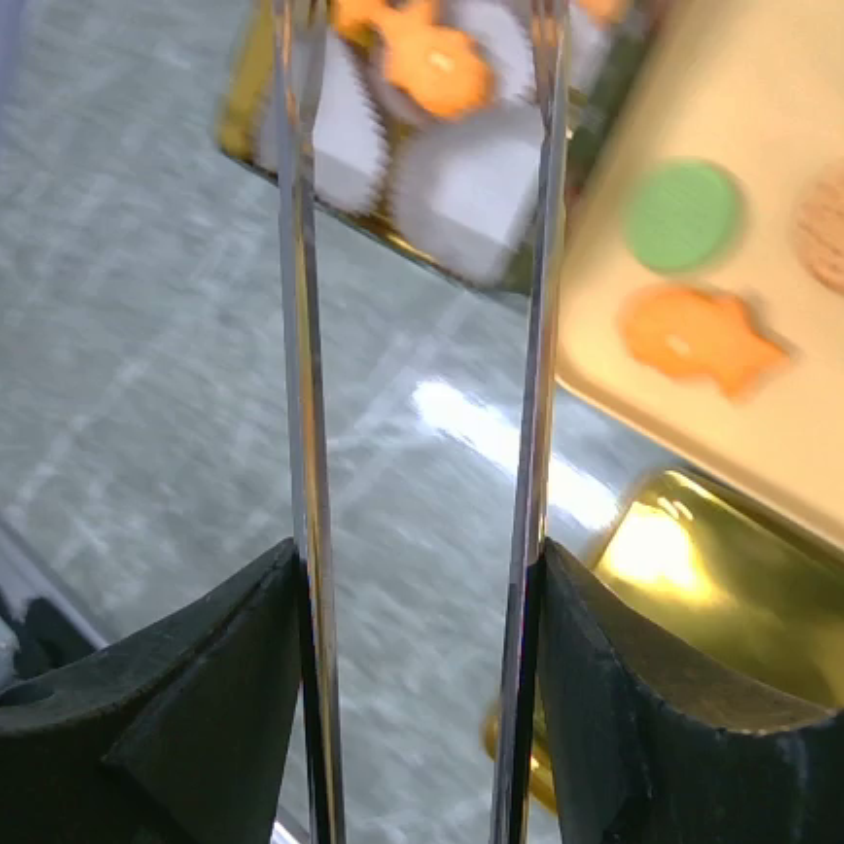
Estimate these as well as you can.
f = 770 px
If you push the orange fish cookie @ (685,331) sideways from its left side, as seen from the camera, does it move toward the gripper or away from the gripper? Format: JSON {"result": "away from the gripper"}
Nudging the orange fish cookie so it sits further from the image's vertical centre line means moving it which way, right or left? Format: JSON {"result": "right"}
